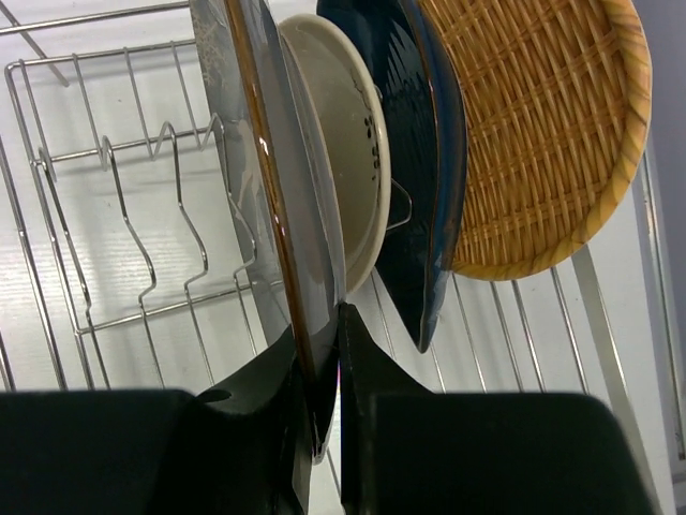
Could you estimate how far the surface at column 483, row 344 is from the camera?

33.4 centimetres

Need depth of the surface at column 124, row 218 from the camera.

28.5 centimetres

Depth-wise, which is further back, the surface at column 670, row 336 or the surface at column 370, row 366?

the surface at column 670, row 336

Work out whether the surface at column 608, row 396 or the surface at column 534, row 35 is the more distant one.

the surface at column 608, row 396

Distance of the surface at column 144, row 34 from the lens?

29.8 centimetres

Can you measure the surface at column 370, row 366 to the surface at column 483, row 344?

26.8 centimetres

